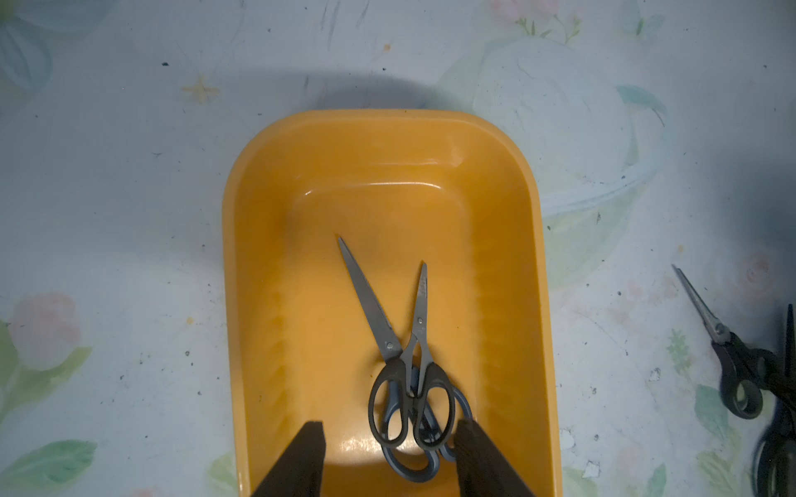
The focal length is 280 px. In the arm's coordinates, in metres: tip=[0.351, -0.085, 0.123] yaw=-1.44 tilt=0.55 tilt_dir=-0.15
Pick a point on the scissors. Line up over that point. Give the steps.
Scissors: at (410, 380)
Going straight down, the gripper lands at: (366, 345)
Gap right in the picture ≈ 0.030 m
Gap up in the picture ≈ -0.020 m
Picture right, in the arm's axes = (cos(yaw), sin(yaw)) = (cos(-1.44), sin(-1.44)) = (0.130, -0.991)
Picture up, in the arm's axes = (-sin(yaw), cos(yaw)) = (0.991, 0.130)
Move = gap right · picture right + gap up · picture up = 0.030 · (0.130, -0.991) + (-0.020) · (0.991, 0.130) = (-0.016, -0.032) m
Goal = tip + move = (0.351, -0.085) + (-0.016, -0.032) = (0.335, -0.117) m
Length of the move = √((-0.016)² + (-0.032)²) = 0.036 m
Lined up already (within 0.02 m)? 0.036 ≥ 0.02, so no
